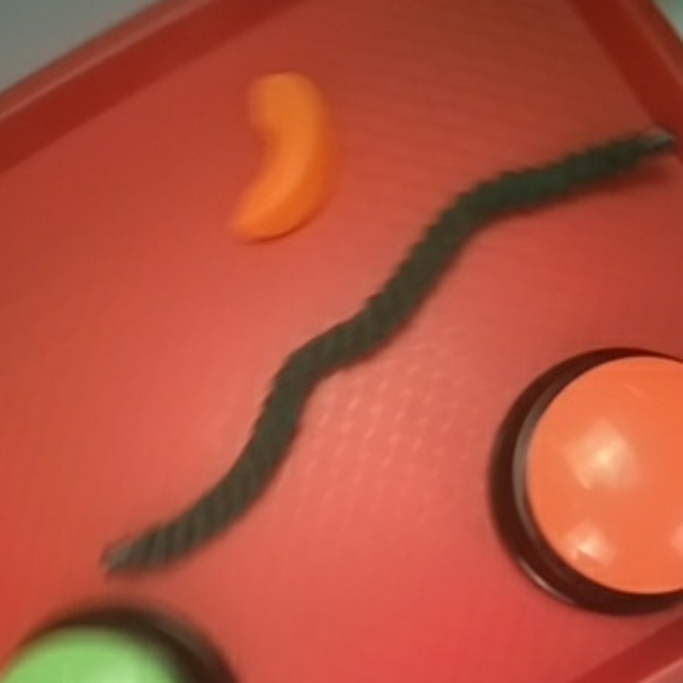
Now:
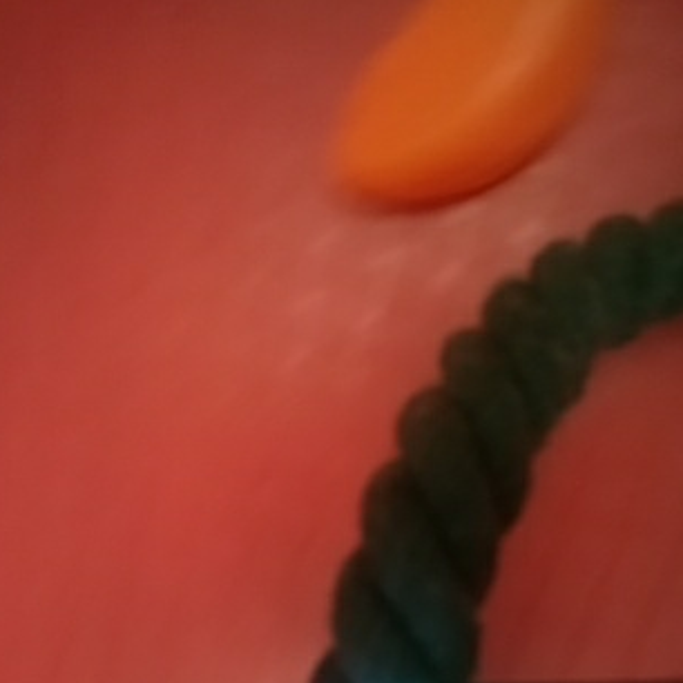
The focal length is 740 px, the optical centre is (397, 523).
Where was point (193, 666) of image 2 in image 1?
[180, 440]
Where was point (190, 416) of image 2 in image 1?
[190, 328]
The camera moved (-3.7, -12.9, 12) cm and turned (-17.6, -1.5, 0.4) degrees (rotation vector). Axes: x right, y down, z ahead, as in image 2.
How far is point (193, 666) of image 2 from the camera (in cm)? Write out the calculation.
Same point in image 1: (180, 440)
Lens distortion: small
Corrected for the turn = (180, 440) rotated by (17.6, 1.5, -0.4) degrees = (182, 197)
Shift in y = 197 - 666 = -469 px
Pixels from centre = 197 - 523 = -326 px
Depth = (focal length * move down - pixels from centre * move ahead) / shift = (740 * (-12.9) - (-326) * 12) / (-469) = (-9546 - (-3912)) / (-469) = -5634 / (-469) = 12.0 cm
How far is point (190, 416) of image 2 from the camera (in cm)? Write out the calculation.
Same point in image 1: (190, 328)
Lens distortion: small
Corrected for the turn = (190, 328) rotated by (17.6, 1.5, -0.4) degrees = (180, 59)
Shift in y = 59 - 416 = -357 px
Pixels from centre = 59 - 523 = -464 px
Depth = (focal length * move down - pixels from centre * move ahead) / shift = (740 * (-12.9) - (-464) * 12) / (-357) = (-9546 - (-5568)) / (-357) = -3978 / (-357) = 11.1 cm
